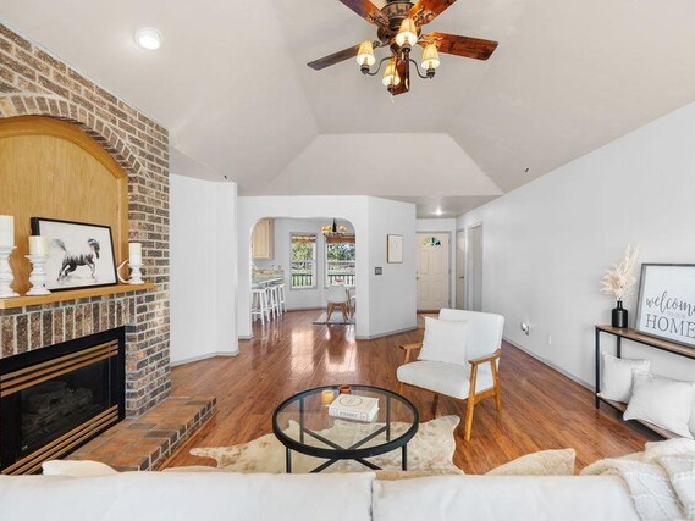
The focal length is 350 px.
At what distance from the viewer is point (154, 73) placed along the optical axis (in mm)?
2468

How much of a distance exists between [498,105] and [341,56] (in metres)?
1.89

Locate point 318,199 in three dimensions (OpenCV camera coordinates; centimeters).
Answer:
(-46, -98, 559)

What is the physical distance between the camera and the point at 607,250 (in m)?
3.19

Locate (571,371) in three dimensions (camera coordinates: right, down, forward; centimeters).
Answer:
(238, 118, 366)

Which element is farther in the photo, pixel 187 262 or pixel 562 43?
pixel 187 262

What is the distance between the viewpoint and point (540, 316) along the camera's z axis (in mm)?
4289

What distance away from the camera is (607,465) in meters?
1.00

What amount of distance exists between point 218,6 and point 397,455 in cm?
313

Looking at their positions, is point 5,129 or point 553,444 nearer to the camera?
point 5,129

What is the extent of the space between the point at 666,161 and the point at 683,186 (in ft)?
0.82

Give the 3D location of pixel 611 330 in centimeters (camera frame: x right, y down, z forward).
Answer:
(218, 58, 284)

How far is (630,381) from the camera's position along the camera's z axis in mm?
2658

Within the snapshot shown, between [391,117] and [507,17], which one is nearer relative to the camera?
[507,17]

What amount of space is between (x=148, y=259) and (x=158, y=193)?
0.56 m

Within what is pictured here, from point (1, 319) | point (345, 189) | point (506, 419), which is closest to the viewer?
point (1, 319)

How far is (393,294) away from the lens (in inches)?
234

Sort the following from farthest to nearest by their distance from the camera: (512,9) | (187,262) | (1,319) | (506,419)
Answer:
(187,262)
(506,419)
(512,9)
(1,319)

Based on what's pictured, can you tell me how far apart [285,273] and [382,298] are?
3.47 m

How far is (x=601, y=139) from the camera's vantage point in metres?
3.14

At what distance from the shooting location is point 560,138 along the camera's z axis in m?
3.39

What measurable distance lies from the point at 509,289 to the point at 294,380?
11.1 feet

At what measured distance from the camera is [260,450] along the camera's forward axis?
2.41 m
